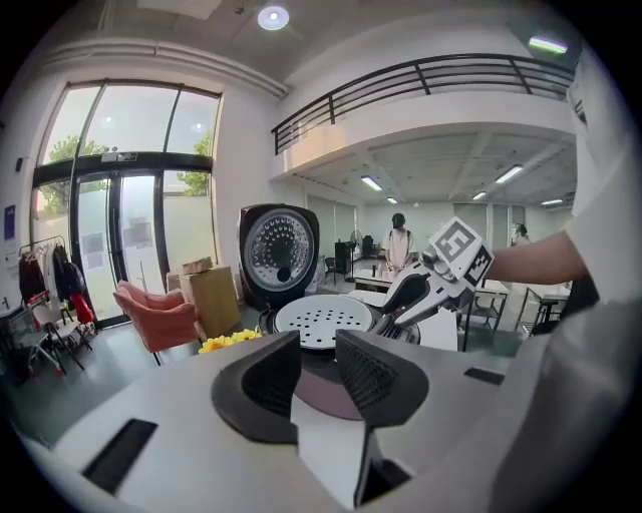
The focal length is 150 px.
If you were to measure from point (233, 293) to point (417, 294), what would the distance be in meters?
2.062

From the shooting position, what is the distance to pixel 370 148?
2302mm

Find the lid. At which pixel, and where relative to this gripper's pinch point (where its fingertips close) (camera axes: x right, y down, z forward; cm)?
(279, 250), offset (-11.1, -7.0, 30.8)

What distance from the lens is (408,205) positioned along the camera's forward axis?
494.5cm

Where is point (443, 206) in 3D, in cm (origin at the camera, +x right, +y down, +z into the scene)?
(447.6, -176.0, 426.1)

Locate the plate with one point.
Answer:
(323, 312)

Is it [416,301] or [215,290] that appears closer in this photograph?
[416,301]

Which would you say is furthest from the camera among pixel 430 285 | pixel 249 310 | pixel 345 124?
pixel 249 310

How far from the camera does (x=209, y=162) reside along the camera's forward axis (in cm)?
226.8

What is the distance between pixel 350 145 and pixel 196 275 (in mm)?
2580

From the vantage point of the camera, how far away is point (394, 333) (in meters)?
0.212

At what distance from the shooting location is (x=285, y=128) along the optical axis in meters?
2.732

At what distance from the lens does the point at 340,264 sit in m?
4.872

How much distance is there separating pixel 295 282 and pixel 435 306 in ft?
1.221

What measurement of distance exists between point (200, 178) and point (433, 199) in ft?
21.998

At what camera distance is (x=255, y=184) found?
2.892 m

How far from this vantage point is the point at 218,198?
236.2cm

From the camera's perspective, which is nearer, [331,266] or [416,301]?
[416,301]

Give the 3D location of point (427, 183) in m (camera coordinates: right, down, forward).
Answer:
(3.397, -2.232, 3.749)
